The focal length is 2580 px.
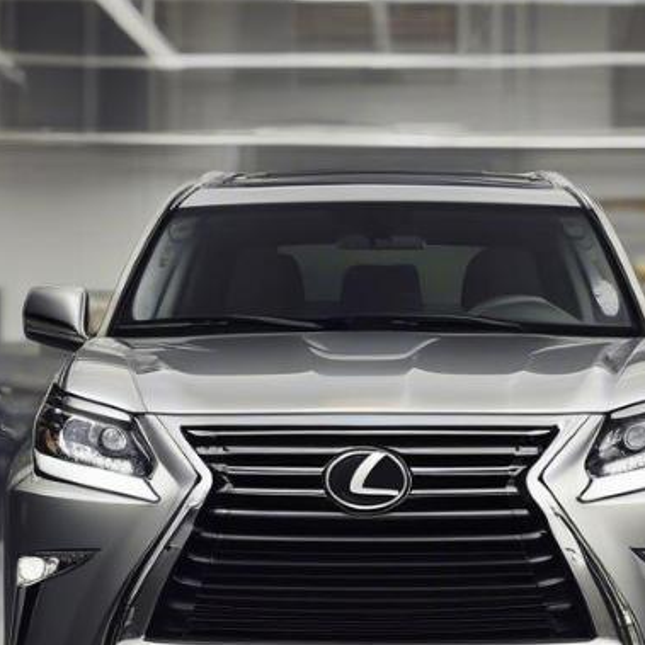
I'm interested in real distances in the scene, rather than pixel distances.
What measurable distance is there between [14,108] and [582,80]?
4.32m

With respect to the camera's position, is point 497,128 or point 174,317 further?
point 497,128

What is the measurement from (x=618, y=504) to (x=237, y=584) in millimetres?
873

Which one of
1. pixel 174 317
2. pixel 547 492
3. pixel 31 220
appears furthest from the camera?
pixel 31 220

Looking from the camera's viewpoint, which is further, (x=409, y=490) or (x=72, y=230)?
(x=72, y=230)

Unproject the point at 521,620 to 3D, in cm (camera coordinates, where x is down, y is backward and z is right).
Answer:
(67, -574, 44)

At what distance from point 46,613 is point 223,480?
0.50 m

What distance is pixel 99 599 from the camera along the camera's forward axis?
5746 mm

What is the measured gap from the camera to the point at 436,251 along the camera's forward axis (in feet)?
23.1

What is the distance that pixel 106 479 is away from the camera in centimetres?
585

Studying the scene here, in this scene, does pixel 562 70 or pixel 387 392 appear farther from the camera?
pixel 562 70

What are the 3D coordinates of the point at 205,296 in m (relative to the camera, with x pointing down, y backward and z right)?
(-0.07, -7.08, -0.32)

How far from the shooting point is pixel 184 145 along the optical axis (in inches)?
771

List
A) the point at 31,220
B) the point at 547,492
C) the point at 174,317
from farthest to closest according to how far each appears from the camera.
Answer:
1. the point at 31,220
2. the point at 174,317
3. the point at 547,492

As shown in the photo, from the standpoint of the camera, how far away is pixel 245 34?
64.7ft

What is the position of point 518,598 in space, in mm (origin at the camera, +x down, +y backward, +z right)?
(616, -5737, 437)

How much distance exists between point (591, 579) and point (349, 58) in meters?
14.3

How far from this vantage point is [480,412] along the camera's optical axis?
5818 millimetres

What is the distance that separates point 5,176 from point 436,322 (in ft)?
43.4

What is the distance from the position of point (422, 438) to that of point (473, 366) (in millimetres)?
321

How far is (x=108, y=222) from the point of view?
1957cm

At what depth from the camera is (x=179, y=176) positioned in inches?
771

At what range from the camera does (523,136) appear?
64.0 feet
